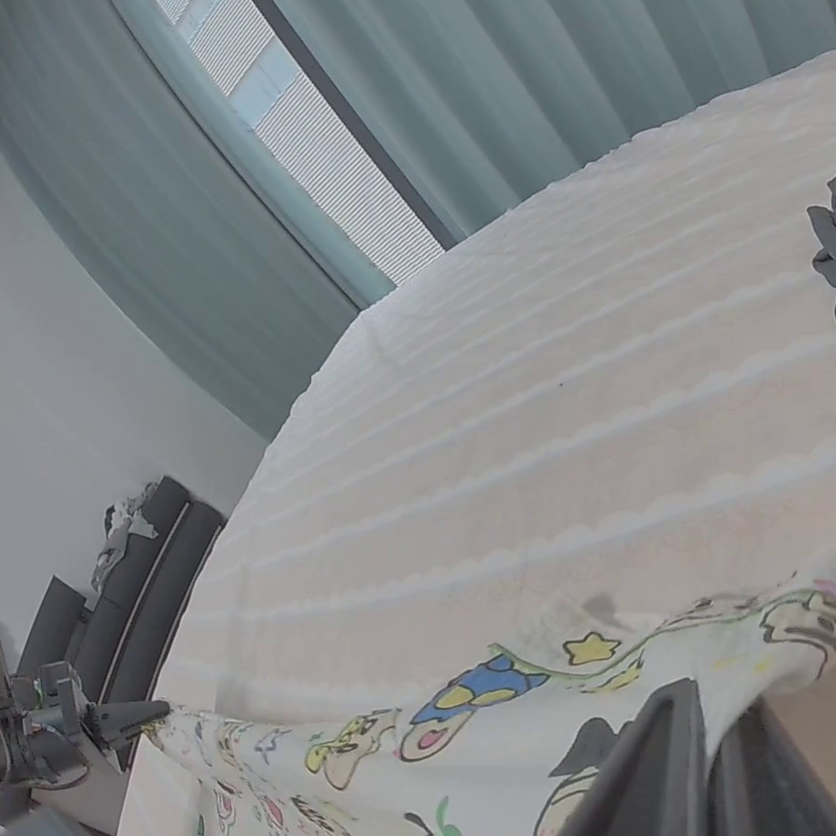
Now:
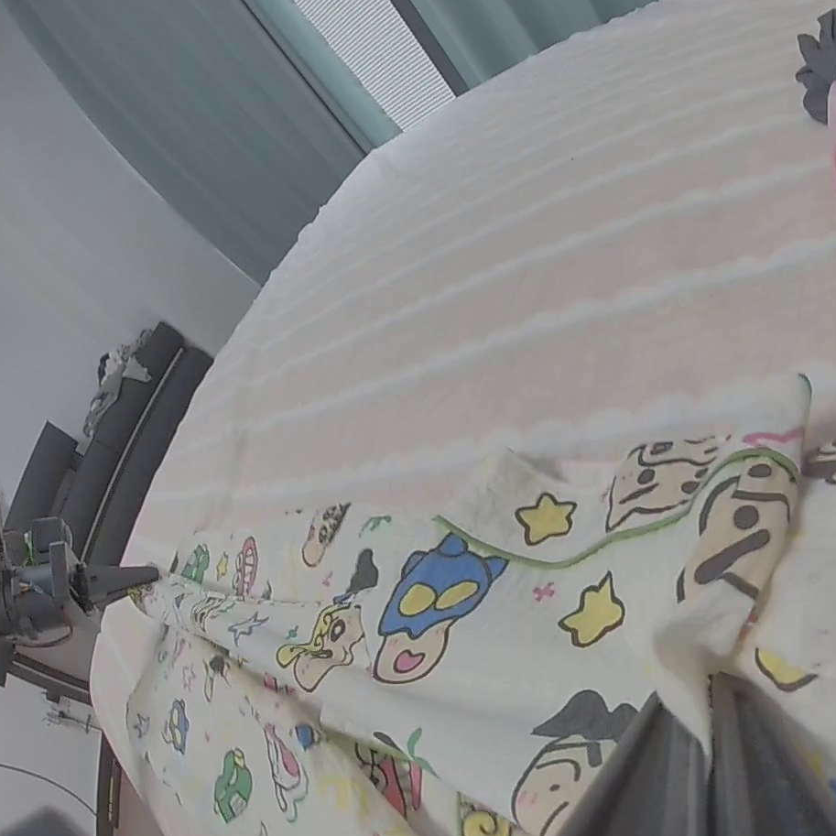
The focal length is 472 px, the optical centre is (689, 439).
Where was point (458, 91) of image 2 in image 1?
[447, 244]
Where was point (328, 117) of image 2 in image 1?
[319, 274]
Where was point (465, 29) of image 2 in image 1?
[446, 184]
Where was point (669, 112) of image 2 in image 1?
[666, 317]
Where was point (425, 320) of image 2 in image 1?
[413, 617]
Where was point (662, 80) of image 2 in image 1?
[650, 261]
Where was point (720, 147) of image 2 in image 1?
[739, 391]
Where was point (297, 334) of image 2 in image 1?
[286, 563]
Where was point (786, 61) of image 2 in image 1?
[792, 235]
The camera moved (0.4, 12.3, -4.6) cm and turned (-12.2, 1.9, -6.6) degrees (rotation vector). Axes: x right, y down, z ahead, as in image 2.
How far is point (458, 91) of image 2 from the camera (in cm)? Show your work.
Same point in image 1: (447, 244)
Lens distortion: too large to triangulate
Depth by eye ~ 122.8 cm
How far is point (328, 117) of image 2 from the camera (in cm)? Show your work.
Same point in image 1: (319, 274)
Lens distortion: too large to triangulate
Depth by eye ~ 120.7 cm
